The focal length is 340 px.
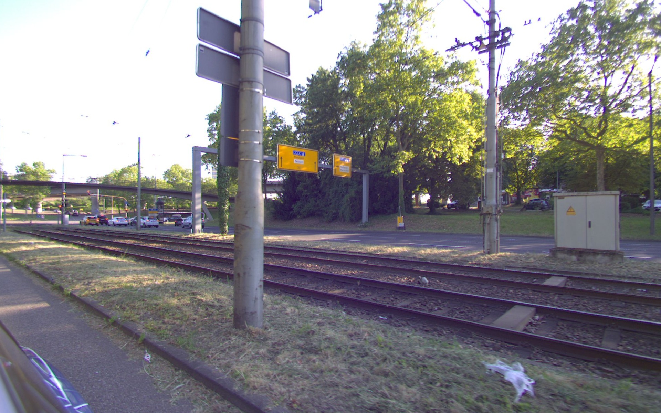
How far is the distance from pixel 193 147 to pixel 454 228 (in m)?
21.9

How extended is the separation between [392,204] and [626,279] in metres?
35.5

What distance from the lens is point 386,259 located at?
11.0 m

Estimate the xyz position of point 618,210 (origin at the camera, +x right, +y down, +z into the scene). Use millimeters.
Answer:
(7223, 123, 8468)

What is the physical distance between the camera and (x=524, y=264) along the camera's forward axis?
9.13m

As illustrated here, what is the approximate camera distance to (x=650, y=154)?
25275 millimetres

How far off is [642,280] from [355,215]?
30773 millimetres

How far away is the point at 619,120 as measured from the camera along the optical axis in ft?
73.1

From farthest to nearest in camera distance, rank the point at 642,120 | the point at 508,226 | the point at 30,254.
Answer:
the point at 508,226, the point at 642,120, the point at 30,254

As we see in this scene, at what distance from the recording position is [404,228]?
102 ft

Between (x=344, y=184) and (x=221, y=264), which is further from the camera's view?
(x=344, y=184)

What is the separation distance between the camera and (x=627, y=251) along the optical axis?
853cm

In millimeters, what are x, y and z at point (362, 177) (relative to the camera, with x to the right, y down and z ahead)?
(4396, -3267, 41224)

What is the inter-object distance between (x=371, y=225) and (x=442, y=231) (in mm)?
8121

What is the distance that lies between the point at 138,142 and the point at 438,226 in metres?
27.9

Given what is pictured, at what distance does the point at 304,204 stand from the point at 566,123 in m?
30.3

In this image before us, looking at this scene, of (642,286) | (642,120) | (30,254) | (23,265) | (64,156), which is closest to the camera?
(642,286)

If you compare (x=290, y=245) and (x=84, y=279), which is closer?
(x=84, y=279)

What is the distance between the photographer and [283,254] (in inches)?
539

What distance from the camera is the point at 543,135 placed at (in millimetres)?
28925

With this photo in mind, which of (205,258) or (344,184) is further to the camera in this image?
(344,184)

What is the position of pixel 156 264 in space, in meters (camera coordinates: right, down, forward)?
(-5.15, 1.77, 10.51)

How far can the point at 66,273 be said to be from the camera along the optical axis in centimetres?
780
